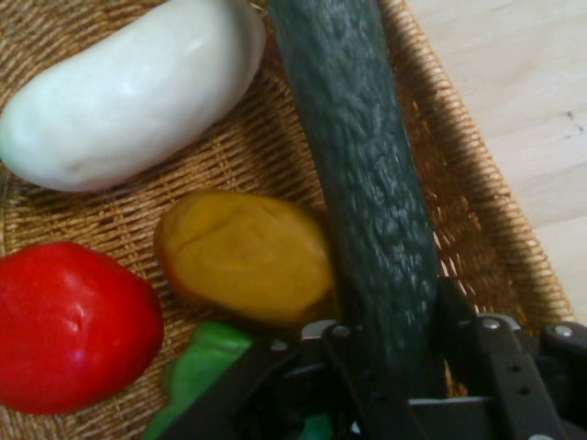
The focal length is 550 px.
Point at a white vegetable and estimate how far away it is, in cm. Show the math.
Location: (127, 91)
Edges: (9, 169), (263, 24)
Size in pixels = √((263 - 9)² + (169 - 24)²) = 292 px
Physical size ≈ 12.7 cm
Distance = focal length · physical size / size in pixels = 550 · 12.7 / 292 = 23.9 cm
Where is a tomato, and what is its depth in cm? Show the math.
Location: (68, 325)
Edges: (81, 245), (81, 409)
Size in pixels = 409 - 245 = 164 px
Physical size ≈ 6.6 cm
Distance = focal length · physical size / size in pixels = 550 · 6.6 / 164 = 22.1 cm
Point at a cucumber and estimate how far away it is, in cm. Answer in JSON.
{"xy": [366, 183], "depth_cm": 15.9}
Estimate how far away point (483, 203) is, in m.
0.20
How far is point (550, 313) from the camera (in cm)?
19.1
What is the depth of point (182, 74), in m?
0.23
